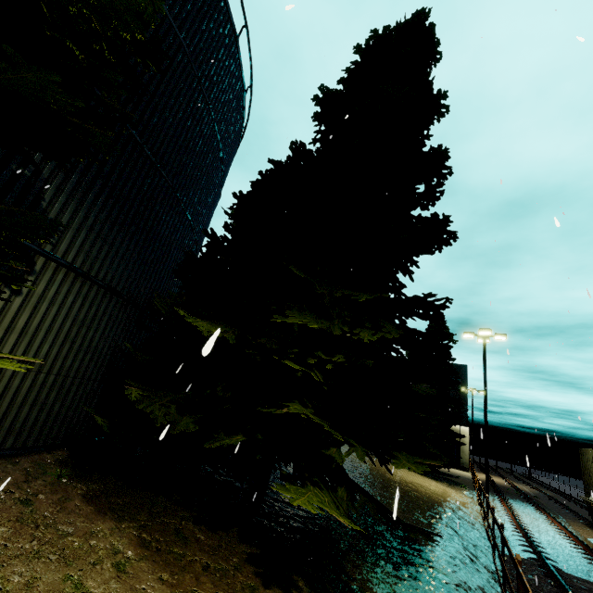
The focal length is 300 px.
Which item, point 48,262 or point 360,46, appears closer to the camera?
point 48,262

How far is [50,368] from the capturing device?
5180 mm

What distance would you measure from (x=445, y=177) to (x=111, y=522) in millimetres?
10483

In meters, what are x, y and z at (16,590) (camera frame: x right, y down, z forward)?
(-2.54, 2.67, 2.69)

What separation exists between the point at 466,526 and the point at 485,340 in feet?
40.0

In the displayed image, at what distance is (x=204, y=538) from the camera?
175 inches

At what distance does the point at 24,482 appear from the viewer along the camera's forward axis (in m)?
4.18

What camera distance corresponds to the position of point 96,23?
95.0 inches

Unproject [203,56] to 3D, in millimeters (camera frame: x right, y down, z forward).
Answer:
(-2571, -6614, 8188)

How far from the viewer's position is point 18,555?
9.96 feet

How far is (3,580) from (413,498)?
12764 mm

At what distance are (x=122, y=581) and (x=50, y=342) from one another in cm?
381

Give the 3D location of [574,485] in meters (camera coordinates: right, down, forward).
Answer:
(58.29, 39.80, 62.28)

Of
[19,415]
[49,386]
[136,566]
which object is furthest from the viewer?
[49,386]

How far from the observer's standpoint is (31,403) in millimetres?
4953

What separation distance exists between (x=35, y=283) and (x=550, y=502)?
36.2m

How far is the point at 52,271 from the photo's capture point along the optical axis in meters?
5.00

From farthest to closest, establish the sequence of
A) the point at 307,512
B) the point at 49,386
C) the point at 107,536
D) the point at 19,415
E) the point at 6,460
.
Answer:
the point at 307,512, the point at 49,386, the point at 19,415, the point at 6,460, the point at 107,536

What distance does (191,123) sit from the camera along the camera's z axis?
8062 millimetres

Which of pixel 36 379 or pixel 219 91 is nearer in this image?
pixel 36 379

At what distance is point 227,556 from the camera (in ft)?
13.9

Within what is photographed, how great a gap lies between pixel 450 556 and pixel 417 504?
14.9ft

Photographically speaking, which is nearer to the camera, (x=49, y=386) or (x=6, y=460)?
(x=6, y=460)
